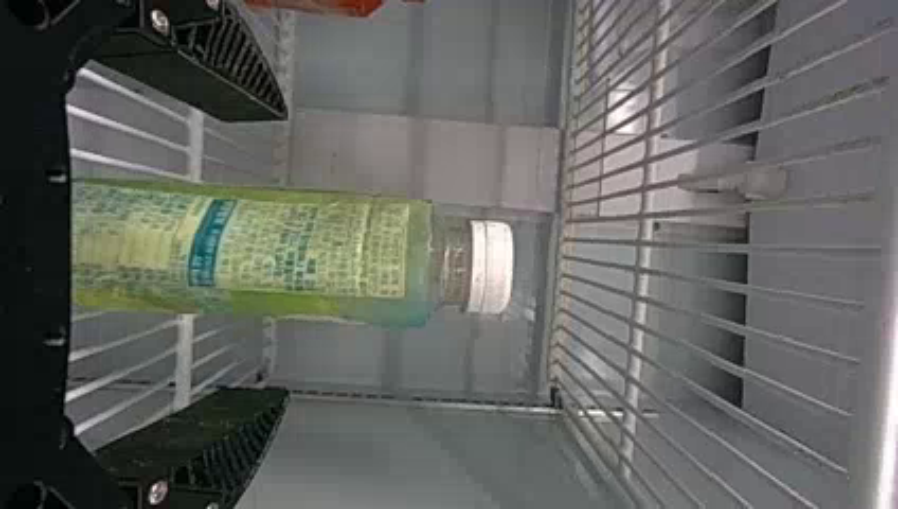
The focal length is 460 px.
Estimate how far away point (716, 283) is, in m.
0.204
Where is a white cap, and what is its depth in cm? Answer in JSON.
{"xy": [490, 234], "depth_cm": 19.0}
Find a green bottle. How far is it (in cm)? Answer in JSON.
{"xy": [191, 249], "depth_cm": 16.8}
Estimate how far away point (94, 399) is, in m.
0.393
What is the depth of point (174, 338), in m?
0.443
